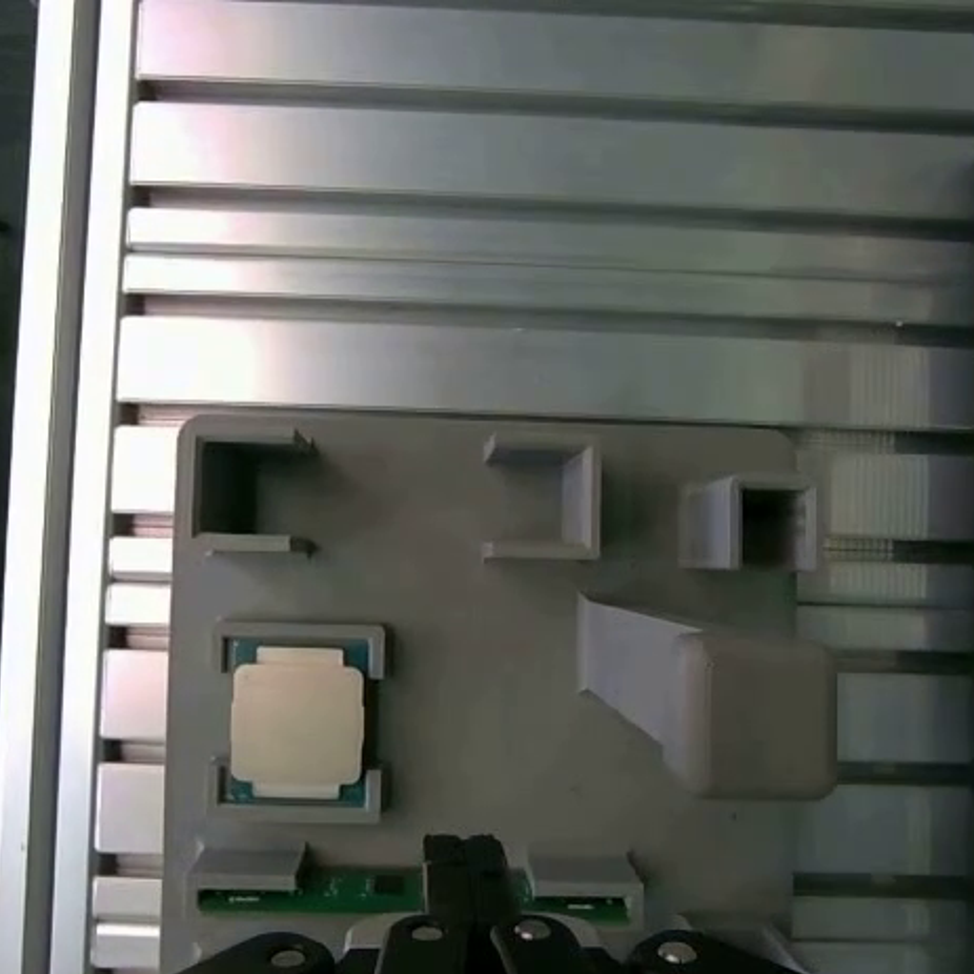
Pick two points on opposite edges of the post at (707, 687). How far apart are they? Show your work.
True span: about 2.9 cm
Opposite edges: (687, 786), (719, 630)
Span in pixels = sqrt((719 - 687)^2 + (786 - 630)^2) = 159 px
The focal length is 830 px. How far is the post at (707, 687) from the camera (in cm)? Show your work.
Depth = focal length * true span / span in pixels = 830 * 2.9 / 159 = 15.1 cm
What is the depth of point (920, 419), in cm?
29.9
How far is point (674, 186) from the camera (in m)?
0.302
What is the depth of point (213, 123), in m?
0.301
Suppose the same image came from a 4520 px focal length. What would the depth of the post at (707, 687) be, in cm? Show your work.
Depth = focal length * true span / span in pixels = 4520 * 2.9 / 159 = 82.4 cm
